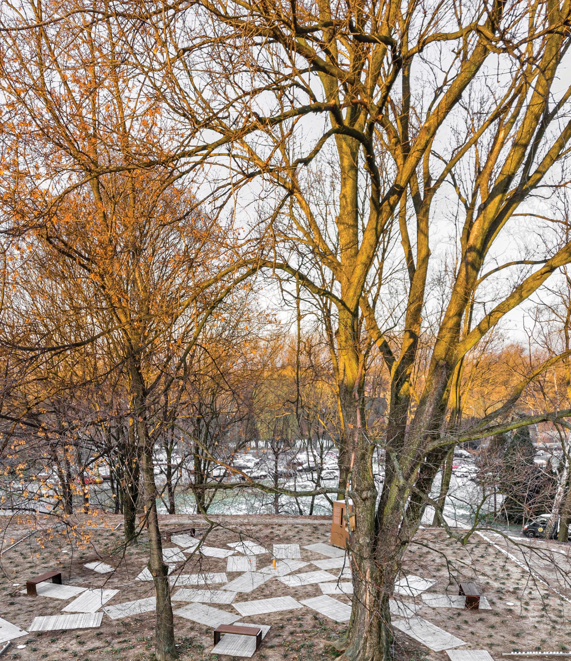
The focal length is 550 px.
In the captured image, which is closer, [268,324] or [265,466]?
[268,324]

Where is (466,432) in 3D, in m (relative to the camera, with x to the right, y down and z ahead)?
(1.86, 1.06, 5.75)

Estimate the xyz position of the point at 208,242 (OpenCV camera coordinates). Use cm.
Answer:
(-119, -135, 842)

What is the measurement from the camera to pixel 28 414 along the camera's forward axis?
6699mm

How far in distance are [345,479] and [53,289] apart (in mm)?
7615

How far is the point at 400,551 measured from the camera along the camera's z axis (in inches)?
248

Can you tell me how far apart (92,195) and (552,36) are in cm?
591

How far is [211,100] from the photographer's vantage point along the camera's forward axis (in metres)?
4.84

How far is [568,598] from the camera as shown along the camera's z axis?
9222 mm

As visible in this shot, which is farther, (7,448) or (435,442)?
(7,448)

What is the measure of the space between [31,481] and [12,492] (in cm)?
30

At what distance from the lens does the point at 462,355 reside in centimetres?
626

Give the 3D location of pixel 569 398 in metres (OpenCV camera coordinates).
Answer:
(7.68, 1.86, 15.23)

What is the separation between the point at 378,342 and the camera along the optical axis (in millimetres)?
6377

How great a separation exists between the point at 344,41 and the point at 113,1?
7.22ft

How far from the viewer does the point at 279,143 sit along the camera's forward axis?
389 cm

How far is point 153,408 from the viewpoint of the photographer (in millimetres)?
7855

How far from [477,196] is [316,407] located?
460cm

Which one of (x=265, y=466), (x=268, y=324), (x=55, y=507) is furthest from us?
(x=265, y=466)

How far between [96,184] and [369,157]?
3.21 m

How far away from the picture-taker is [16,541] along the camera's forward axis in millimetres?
11352

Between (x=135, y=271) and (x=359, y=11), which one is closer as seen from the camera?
(x=359, y=11)

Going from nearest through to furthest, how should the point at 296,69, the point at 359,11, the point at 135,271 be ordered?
the point at 296,69 → the point at 359,11 → the point at 135,271
